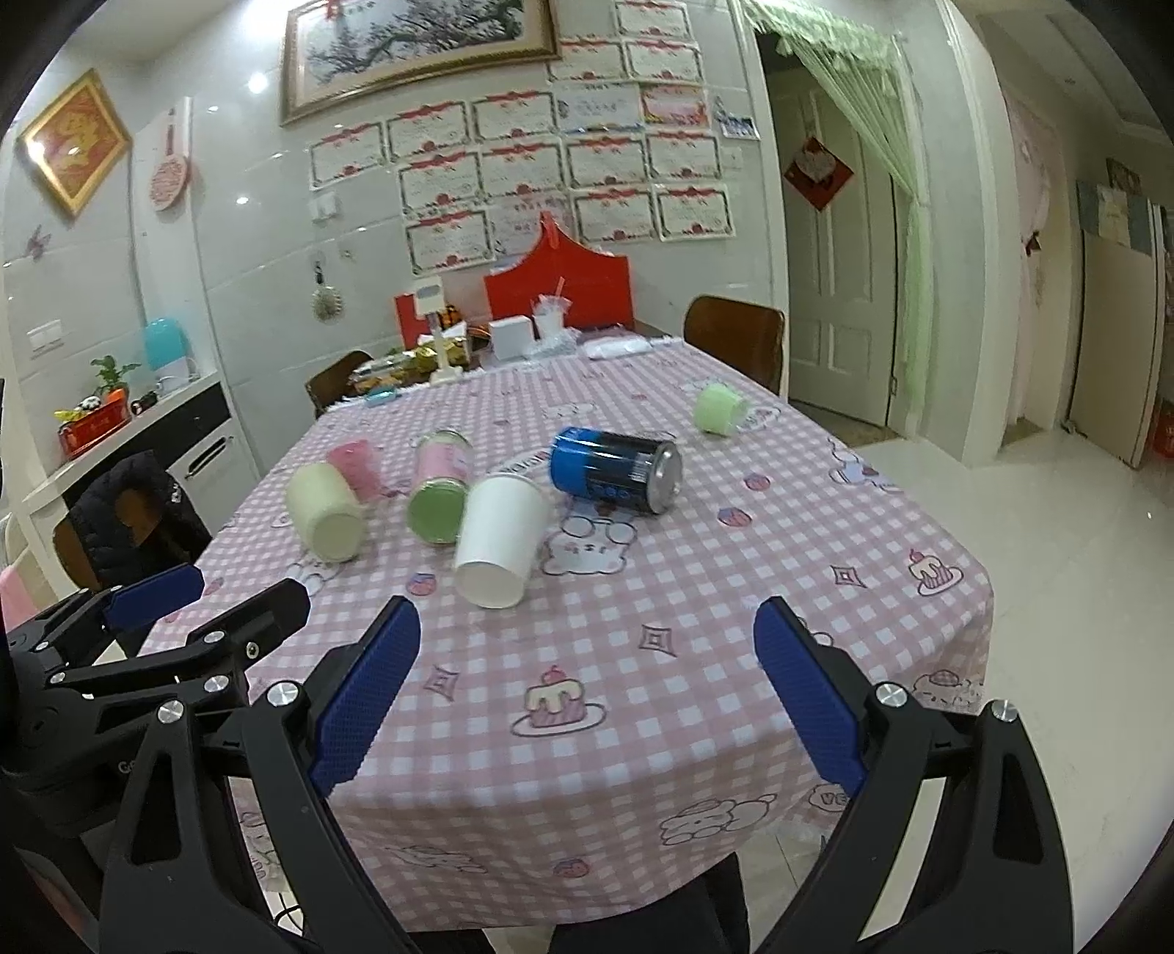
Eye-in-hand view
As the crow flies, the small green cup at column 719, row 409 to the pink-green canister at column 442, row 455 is 31.0 centimeters.
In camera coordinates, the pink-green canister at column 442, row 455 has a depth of 42.8 centimeters.
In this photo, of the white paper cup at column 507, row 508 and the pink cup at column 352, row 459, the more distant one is the pink cup.
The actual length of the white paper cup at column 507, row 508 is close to 10.5 centimeters.
